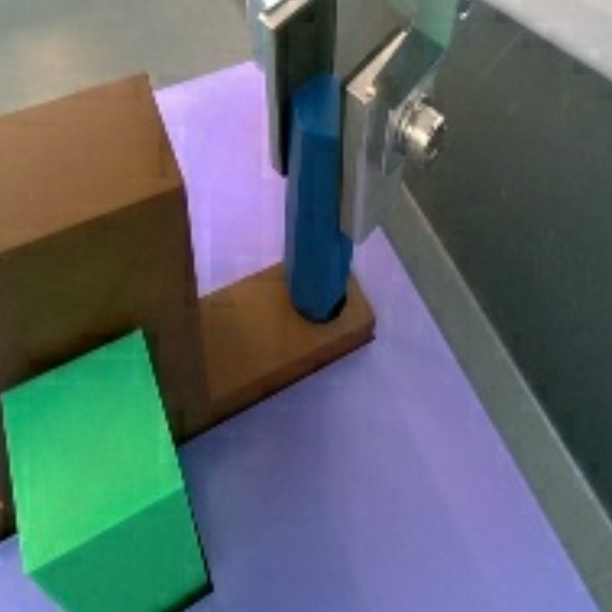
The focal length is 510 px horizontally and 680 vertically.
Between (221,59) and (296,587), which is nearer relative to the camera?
(296,587)

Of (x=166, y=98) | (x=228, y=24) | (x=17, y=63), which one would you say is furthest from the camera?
(x=228, y=24)

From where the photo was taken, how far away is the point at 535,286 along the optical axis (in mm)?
231

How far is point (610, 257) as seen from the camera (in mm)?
202

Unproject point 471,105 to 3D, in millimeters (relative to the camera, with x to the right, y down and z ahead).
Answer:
(83, -76, 250)

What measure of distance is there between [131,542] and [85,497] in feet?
0.041

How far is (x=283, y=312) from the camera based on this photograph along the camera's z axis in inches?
6.90

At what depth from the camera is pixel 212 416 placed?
161mm

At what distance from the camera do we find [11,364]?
0.108m

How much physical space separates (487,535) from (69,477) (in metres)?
0.118

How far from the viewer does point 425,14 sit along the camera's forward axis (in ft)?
0.356

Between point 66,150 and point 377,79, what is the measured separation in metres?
0.068

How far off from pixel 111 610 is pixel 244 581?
3.7 centimetres

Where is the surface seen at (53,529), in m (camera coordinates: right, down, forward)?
(-0.047, 0.031, 0.094)

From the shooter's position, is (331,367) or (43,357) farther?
(331,367)

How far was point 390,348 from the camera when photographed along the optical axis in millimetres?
180

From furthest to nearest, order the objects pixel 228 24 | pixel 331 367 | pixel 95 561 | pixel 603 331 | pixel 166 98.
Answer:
pixel 228 24 > pixel 166 98 > pixel 603 331 > pixel 331 367 > pixel 95 561

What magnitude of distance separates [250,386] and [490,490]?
0.080 metres

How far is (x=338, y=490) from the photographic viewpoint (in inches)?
6.16

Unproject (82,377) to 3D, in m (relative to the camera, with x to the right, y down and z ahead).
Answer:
(-0.048, 0.011, 0.108)

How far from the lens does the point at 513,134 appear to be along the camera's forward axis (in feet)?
0.762

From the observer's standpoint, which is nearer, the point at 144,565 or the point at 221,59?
the point at 144,565

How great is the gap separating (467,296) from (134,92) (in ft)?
0.640
